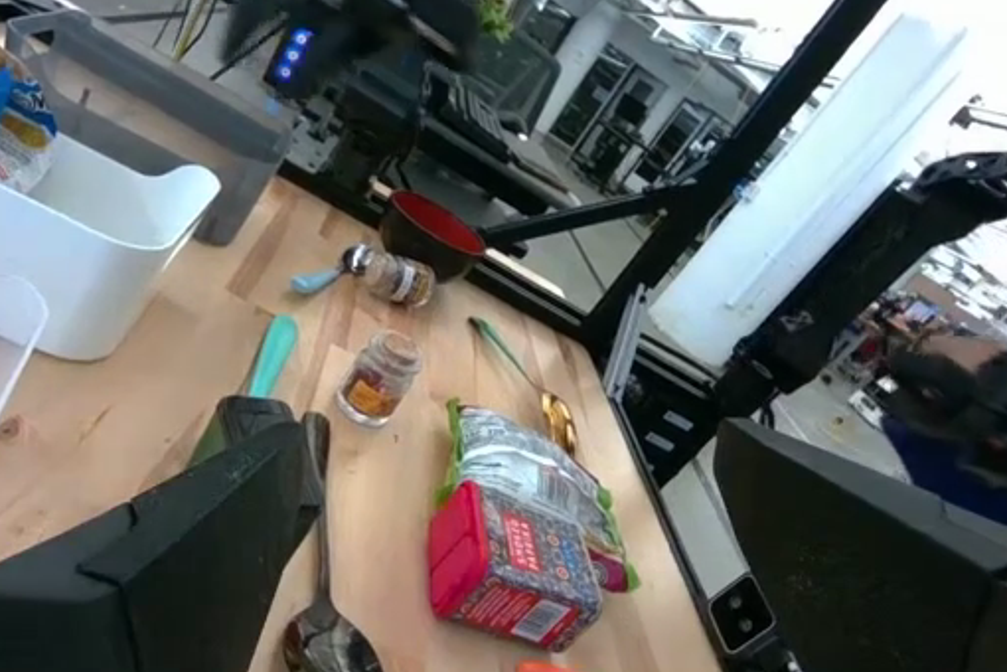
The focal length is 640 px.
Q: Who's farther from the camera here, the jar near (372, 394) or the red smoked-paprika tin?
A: The jar
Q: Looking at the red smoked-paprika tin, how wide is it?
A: ~98 mm
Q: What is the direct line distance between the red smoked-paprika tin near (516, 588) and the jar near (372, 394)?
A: ~159 mm
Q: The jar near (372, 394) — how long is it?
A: ~64 mm
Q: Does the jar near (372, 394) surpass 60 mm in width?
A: No
